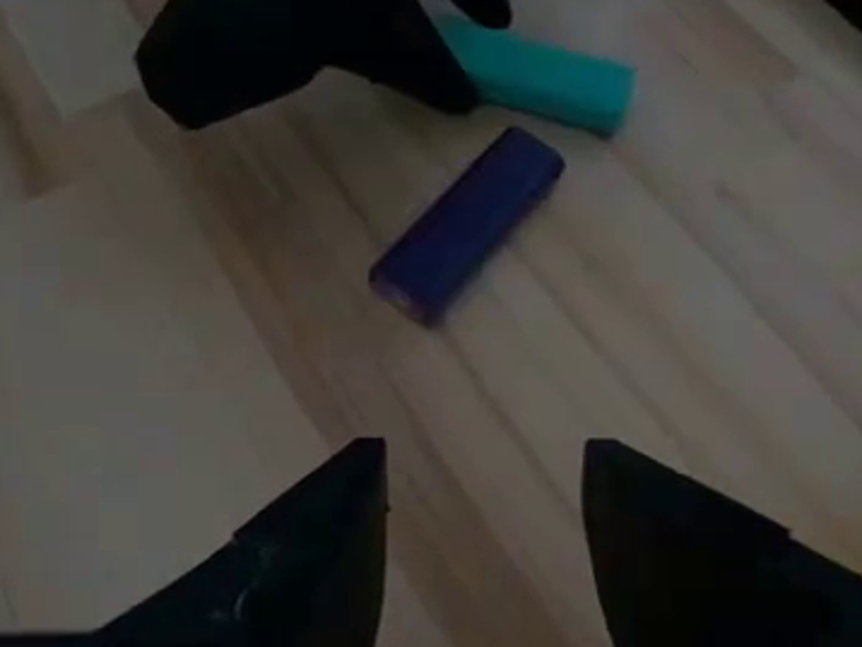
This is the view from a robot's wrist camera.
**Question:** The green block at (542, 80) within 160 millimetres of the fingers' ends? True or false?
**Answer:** false

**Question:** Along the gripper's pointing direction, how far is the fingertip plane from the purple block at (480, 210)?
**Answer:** 0.158 metres.

